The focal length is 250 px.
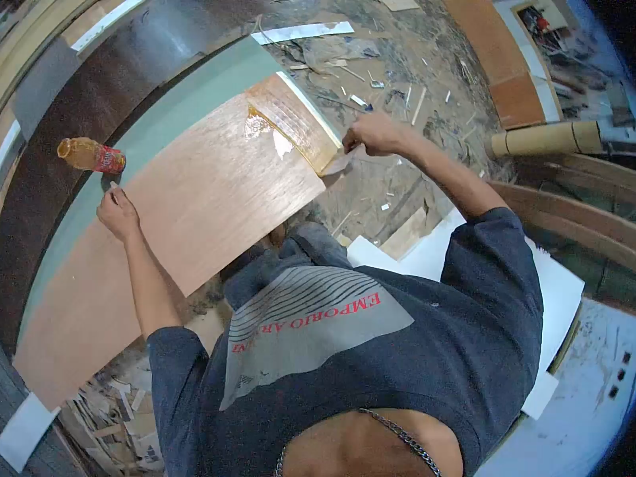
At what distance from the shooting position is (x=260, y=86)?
0.469 m

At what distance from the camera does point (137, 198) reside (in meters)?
0.446

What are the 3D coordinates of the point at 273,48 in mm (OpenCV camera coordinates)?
(-244, -1193, 1175)

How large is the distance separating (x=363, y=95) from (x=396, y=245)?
3.420 feet

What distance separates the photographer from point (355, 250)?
1324 mm

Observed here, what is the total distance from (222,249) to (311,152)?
0.283 meters

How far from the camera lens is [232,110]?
0.459 meters

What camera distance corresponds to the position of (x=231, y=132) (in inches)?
18.30

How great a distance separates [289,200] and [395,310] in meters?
0.336

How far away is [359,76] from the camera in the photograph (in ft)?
4.492

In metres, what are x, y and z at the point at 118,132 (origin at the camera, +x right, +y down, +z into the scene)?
(-0.467, -0.259, 0.399)

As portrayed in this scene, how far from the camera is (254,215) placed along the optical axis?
1.622 feet

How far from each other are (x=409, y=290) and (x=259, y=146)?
405mm

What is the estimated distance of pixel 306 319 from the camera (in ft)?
0.997

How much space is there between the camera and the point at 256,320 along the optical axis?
1.152 ft

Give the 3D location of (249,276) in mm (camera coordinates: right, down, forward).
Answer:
(-204, 114, 710)

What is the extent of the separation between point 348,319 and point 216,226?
0.342 metres
